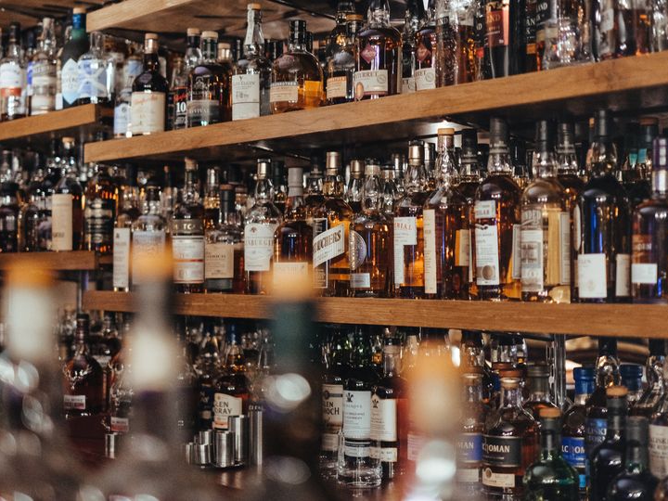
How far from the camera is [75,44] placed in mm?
2886

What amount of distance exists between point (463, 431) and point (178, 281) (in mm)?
857

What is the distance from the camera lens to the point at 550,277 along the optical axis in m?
1.70

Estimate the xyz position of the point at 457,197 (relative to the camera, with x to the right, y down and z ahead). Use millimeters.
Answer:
(240, -103, 1929)

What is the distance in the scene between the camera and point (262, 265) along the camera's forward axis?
2.25 meters

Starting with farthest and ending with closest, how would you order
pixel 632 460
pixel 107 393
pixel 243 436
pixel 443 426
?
pixel 107 393
pixel 243 436
pixel 443 426
pixel 632 460

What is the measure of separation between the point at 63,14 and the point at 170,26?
29.1 inches

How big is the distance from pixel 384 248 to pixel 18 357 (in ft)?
2.48

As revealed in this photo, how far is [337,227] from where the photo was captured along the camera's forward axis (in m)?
2.09

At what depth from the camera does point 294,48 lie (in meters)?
2.21

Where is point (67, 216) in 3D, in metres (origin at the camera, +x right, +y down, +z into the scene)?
(-0.77, -0.10, 2.91)

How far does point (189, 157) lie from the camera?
8.53 feet

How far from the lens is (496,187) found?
1822 mm

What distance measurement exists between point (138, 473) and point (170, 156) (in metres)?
0.88

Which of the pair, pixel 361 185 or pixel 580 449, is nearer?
pixel 580 449

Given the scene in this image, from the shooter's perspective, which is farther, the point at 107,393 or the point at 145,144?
the point at 107,393

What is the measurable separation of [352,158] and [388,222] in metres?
0.22

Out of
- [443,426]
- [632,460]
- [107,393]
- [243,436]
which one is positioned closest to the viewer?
[632,460]

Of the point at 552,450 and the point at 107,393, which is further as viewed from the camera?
the point at 107,393

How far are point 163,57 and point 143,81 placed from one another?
41cm

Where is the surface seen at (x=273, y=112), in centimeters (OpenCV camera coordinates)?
(-13, -31, 222)

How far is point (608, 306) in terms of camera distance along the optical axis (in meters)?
1.53

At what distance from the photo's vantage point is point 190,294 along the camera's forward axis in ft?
7.70
